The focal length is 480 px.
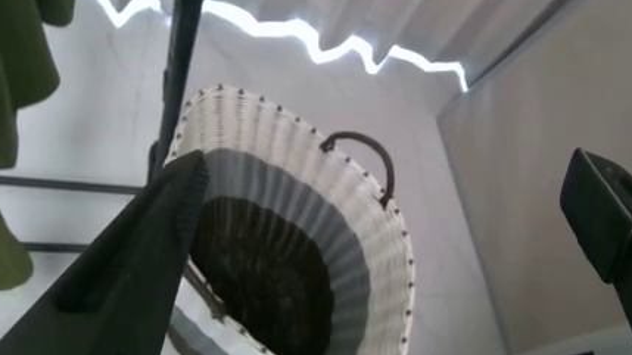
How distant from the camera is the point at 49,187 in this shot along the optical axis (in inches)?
41.83

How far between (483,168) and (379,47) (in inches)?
20.60

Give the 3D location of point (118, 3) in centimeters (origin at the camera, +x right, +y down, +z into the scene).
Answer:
(-54.0, -47.9, 134.3)

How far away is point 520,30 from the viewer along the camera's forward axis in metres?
1.515

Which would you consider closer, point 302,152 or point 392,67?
point 302,152

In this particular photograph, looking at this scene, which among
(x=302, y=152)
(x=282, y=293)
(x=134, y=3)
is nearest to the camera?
(x=302, y=152)

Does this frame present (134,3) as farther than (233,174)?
Yes

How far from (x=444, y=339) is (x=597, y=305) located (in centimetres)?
37.6

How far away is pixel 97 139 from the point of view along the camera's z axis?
115.9cm

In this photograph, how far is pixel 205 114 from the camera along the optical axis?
0.822m

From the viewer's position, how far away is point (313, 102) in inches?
57.15

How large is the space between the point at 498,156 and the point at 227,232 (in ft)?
2.700

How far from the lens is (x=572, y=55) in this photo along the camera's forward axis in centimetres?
119.7

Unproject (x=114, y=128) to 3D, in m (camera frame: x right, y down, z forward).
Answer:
(-0.486, -0.118, 1.186)

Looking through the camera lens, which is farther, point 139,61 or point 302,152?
point 139,61

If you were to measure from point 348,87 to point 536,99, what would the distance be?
57.3cm

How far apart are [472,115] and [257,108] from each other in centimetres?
91.5

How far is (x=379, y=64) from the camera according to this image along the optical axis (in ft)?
5.307

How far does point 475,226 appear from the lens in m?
1.416

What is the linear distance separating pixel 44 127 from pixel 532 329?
128.3 centimetres

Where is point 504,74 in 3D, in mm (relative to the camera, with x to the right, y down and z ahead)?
(575, -315, 1410)

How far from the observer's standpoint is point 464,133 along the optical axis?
4.970 ft

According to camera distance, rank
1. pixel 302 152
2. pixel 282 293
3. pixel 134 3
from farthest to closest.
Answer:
pixel 134 3 → pixel 282 293 → pixel 302 152
